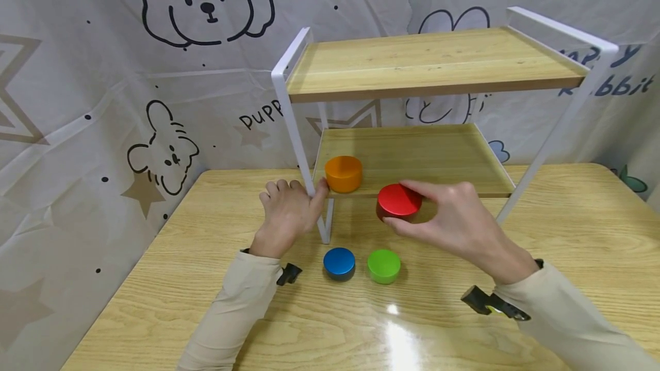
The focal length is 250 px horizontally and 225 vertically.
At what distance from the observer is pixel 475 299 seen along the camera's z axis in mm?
291

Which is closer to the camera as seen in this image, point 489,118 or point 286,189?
point 286,189

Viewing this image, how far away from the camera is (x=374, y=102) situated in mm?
524

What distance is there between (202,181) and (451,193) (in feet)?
2.075

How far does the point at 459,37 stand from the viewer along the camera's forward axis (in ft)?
1.127

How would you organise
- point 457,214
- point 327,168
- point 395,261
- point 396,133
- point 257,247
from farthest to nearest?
point 396,133 → point 395,261 → point 327,168 → point 257,247 → point 457,214

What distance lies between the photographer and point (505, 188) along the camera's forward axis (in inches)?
13.86

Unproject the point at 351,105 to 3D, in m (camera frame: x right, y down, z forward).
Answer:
(0.043, -0.188, 0.529)

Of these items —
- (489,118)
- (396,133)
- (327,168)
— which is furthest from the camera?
(489,118)

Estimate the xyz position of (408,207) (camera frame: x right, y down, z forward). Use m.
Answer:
(0.095, 0.029, 0.308)

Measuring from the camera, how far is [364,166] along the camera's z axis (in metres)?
0.415

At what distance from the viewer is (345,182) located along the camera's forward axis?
365 mm

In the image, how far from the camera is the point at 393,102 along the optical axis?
0.525 meters

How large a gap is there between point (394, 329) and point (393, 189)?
0.236 m

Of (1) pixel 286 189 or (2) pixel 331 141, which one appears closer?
(1) pixel 286 189

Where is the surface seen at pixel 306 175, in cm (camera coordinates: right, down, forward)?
(-3.3, -1.6, 34.7)

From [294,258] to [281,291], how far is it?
2.58 inches

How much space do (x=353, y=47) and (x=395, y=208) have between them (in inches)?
10.06

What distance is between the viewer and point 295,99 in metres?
0.263

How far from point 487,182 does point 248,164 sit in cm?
56.0

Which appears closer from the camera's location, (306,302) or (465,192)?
(465,192)

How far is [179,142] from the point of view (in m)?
0.646

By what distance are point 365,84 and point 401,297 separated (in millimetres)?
356
